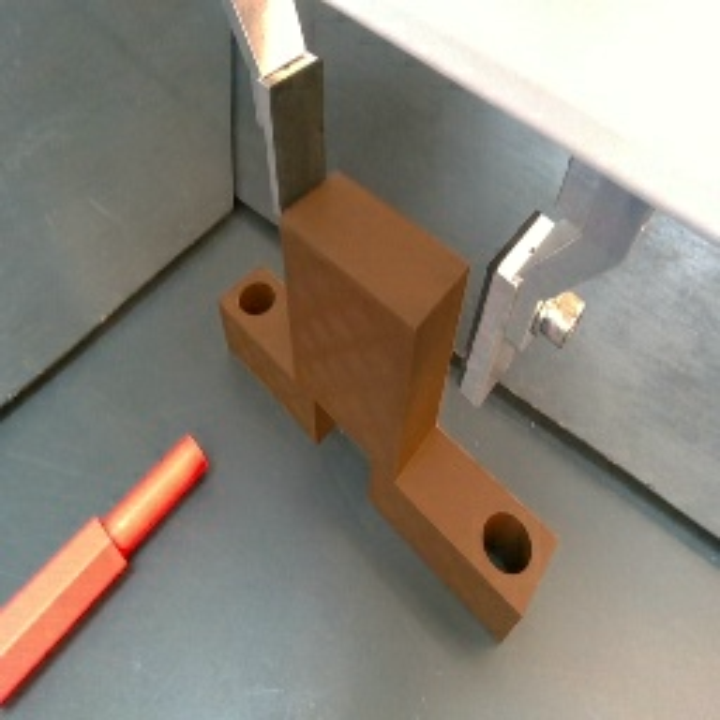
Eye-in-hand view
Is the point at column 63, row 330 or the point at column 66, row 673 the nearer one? Pretty sure it's the point at column 66, row 673.
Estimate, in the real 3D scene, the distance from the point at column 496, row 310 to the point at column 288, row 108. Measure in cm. 9.0 centimetres or so.
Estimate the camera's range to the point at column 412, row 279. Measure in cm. Depth: 14.0 centimetres.
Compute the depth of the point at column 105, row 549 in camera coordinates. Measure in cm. The depth is 17.7 centimetres.
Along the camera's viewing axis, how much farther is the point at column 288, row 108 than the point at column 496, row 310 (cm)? The point at column 288, row 108 is 3.4 centimetres farther back.
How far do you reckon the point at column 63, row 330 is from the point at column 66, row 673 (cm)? They're about 13.5 centimetres apart.
